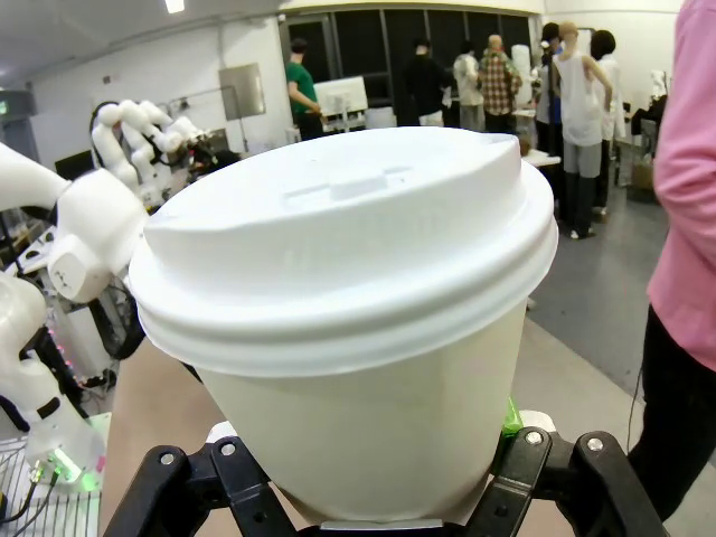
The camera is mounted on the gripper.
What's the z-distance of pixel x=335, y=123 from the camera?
4.81 m
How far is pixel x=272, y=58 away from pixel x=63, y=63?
3.19 m
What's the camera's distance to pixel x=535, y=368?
1.79 m
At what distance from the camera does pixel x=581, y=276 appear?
2.40 m
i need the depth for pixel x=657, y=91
3.45 m
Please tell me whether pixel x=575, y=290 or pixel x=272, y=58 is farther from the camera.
pixel x=272, y=58
